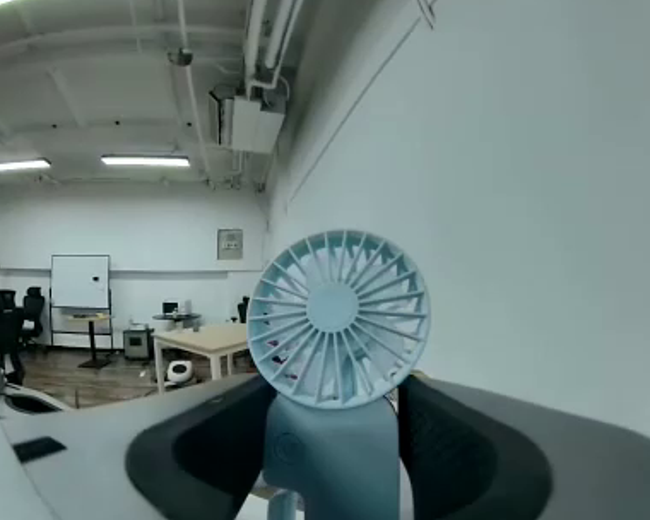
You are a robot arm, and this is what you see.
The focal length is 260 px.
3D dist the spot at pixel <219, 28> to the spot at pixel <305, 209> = 1.94 m
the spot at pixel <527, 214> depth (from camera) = 0.48 m
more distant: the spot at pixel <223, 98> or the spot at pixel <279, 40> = the spot at pixel <223, 98>
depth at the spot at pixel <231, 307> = 4.53 m
